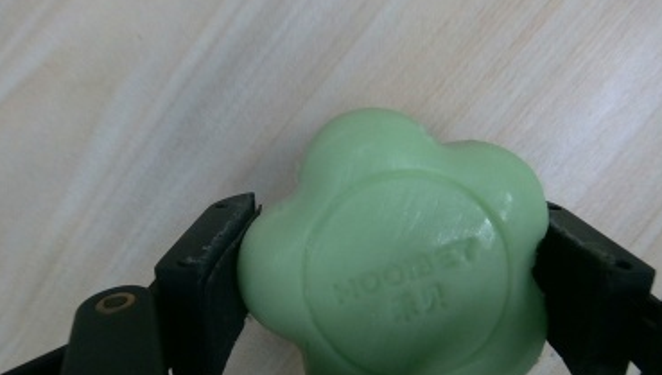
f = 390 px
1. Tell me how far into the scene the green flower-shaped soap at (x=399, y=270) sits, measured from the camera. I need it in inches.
2.9 in
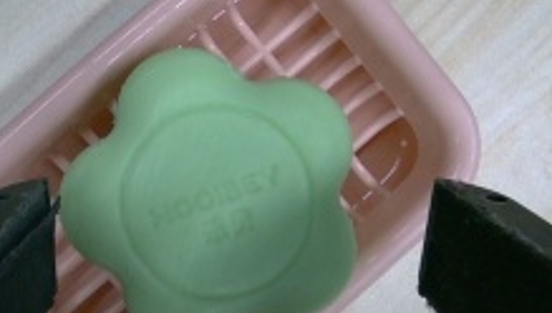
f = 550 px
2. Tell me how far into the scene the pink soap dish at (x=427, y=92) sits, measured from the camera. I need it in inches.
5.6 in
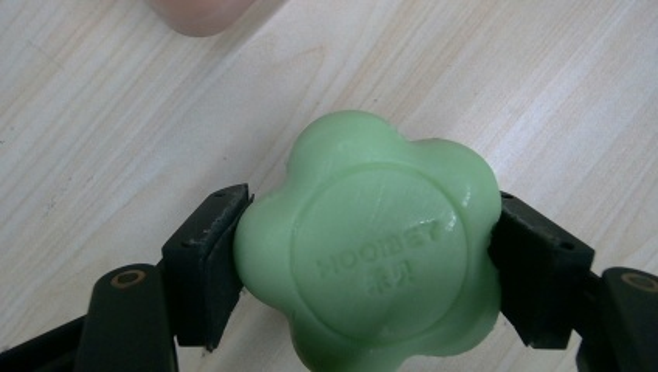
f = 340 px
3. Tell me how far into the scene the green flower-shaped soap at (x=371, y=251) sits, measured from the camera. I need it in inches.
2.9 in
